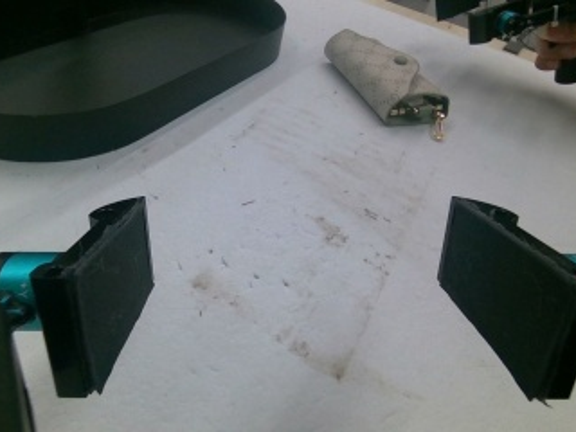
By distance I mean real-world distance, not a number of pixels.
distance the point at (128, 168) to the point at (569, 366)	0.21 metres
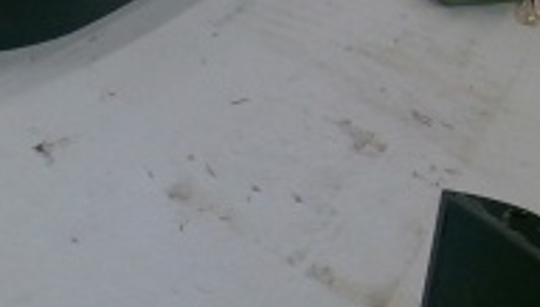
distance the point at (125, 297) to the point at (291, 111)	0.11 metres
